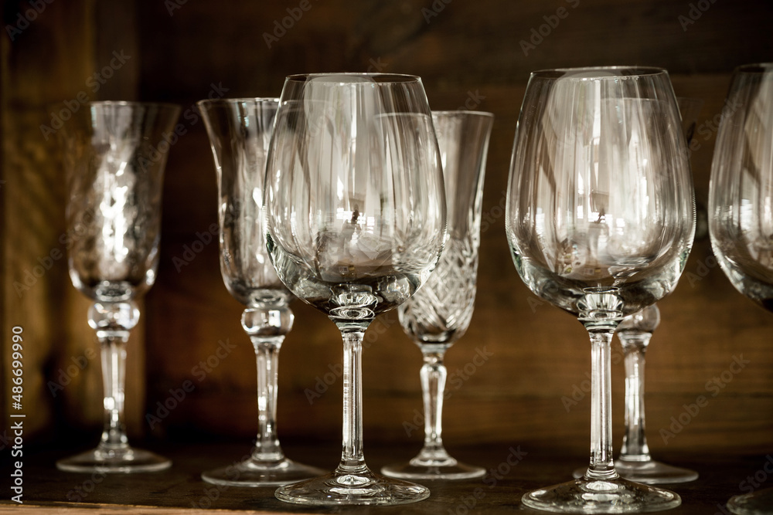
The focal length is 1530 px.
the wine glass at (353, 231) camera depth:
68.6 cm
max-extent winner the glass rim at (608, 69) vs the wine glass at (353, 231):
the wine glass
the glass foot at (352, 490) camera depth:
69.9 cm
true width of the wine glass at (353, 231):
8.0 cm
est. length of the glass stem at (267, 364):
9.0 cm
the glass stem at (267, 364) z-depth:
81.7 cm
